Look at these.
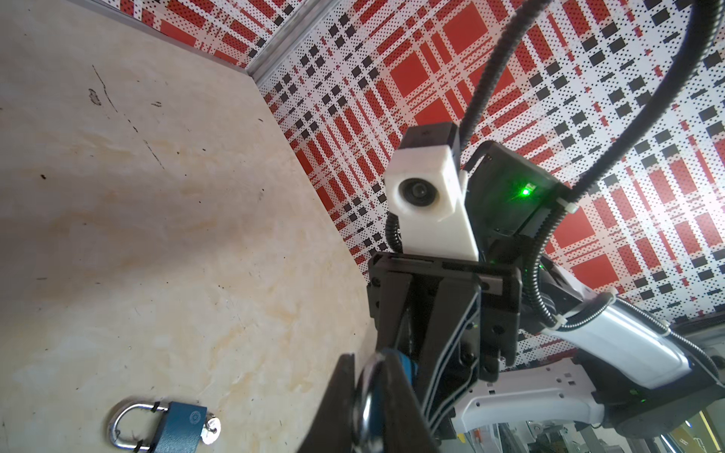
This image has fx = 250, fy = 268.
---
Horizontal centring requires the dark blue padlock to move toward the right.
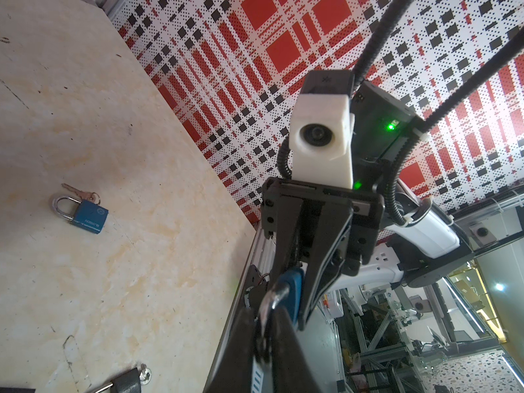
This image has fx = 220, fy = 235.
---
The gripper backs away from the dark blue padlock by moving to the right.
